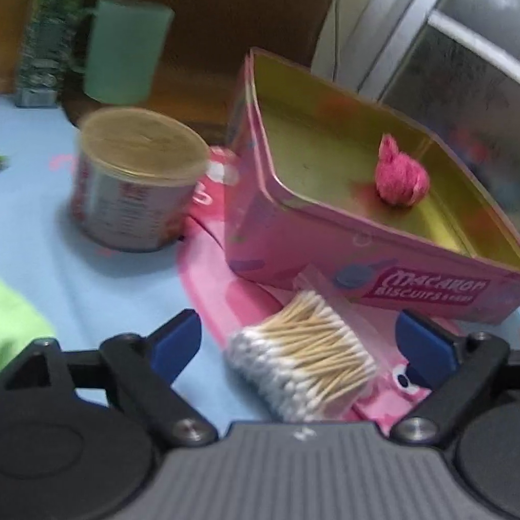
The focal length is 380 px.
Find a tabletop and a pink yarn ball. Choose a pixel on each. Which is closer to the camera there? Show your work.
Tabletop: at (38, 243), depth ≈ 17.4 cm
Pink yarn ball: at (400, 173), depth ≈ 41.2 cm
Depths: 17.4 < 41.2
Answer: tabletop
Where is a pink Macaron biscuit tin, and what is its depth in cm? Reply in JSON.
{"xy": [376, 278], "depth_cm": 25.0}
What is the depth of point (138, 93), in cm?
33.9
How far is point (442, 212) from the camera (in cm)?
48.2
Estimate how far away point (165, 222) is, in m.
0.207
